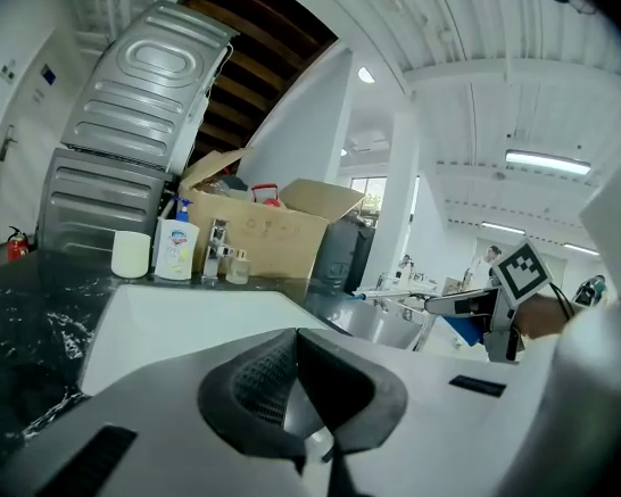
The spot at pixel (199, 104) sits 0.60 meters from the camera.
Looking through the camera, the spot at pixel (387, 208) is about 1.65 meters away.
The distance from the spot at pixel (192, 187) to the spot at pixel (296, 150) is 1.13 meters.
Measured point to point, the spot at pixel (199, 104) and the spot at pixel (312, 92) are 1.19 meters apart.
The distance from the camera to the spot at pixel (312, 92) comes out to 1.31 meters.
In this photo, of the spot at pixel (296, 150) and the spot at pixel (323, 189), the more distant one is the spot at pixel (296, 150).
